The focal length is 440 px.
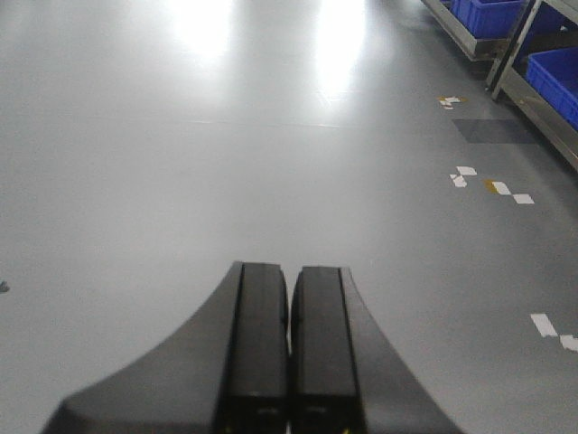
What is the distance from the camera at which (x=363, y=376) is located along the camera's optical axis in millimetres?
84

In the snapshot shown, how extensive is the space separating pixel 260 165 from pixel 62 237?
2.371 feet

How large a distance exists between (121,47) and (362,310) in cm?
253.4

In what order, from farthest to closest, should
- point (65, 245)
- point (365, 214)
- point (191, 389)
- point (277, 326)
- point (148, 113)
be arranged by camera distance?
point (148, 113)
point (365, 214)
point (65, 245)
point (277, 326)
point (191, 389)

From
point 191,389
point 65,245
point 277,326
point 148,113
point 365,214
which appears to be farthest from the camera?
point 148,113

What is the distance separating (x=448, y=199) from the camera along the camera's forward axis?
1.642 m

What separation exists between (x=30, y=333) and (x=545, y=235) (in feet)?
5.512

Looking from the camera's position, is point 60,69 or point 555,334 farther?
point 60,69

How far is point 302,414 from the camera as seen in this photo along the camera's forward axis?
0.083 metres

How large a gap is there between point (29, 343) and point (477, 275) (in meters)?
1.232

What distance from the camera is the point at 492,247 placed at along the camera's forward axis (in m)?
1.574

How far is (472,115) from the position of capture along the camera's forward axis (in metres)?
2.231

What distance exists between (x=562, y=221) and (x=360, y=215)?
0.823m

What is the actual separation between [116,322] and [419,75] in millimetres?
1965

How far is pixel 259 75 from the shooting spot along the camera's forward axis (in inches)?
89.51

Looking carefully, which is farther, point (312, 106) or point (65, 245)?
point (312, 106)

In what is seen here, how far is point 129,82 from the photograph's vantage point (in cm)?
206.2

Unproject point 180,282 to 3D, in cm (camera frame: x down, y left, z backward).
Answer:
(23.6, 27.3, -123.7)

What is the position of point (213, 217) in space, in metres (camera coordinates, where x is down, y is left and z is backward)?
(0.066, 0.214, -1.464)

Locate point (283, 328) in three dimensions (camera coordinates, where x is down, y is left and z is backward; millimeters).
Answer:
(30, -1, -102)

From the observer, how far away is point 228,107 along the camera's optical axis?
2.004m

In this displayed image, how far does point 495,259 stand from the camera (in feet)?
4.764

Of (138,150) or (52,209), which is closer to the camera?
(52,209)
